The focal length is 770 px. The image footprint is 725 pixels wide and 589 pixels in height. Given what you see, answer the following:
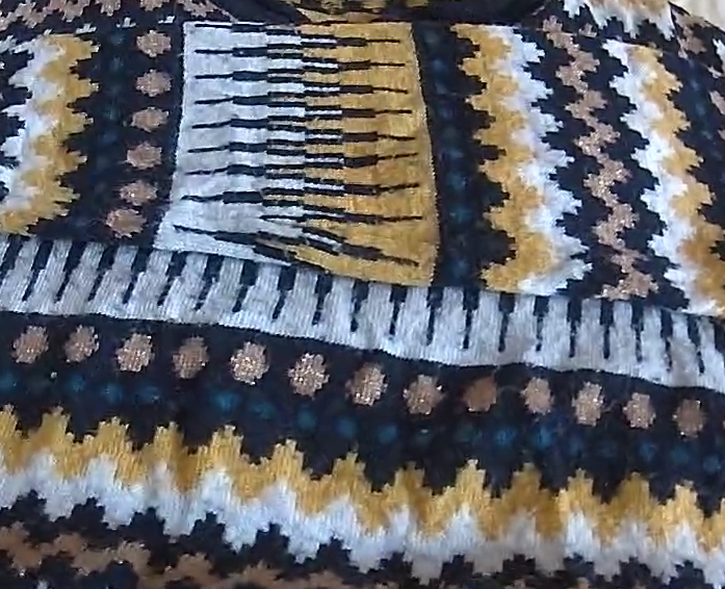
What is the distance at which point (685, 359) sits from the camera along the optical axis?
9.11 inches

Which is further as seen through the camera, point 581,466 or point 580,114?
point 580,114

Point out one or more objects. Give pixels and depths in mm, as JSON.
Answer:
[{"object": "knitted sweater", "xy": [281, 478], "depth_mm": 205}]

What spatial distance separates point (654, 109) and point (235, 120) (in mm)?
162

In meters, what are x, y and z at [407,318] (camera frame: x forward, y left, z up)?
(0.234, -0.014, -0.007)

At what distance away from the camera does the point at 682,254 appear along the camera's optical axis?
257 mm

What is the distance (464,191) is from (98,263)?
0.394ft

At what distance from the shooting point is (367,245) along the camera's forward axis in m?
0.240

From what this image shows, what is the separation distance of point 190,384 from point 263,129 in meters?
0.097

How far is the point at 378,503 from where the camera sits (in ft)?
0.673

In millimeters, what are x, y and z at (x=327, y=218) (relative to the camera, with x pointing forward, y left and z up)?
(245, 11, 24)

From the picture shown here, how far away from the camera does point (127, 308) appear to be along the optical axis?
0.740 ft

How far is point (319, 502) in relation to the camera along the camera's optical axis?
204 millimetres

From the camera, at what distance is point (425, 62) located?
0.284 m

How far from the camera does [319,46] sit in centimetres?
28.3

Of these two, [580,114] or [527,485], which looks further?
[580,114]

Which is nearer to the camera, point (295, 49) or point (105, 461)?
point (105, 461)
